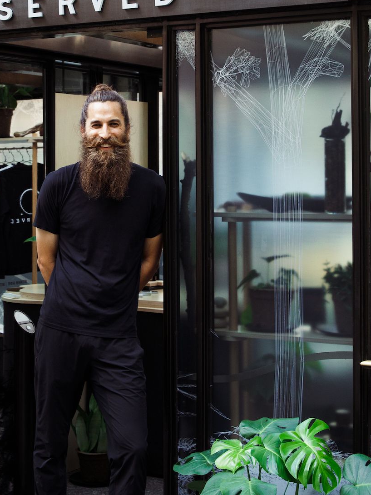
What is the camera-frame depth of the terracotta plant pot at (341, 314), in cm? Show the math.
Opposite edges: (342, 293), (342, 335)
Physical size parallel to the image plane: about 17.8 cm
Apparent size = 335 - 293 = 42 px
Focal length: about 1020 px
Depth = focal length * physical size / apparent size = 1020 * 17.8 / 42 = 432.3 cm
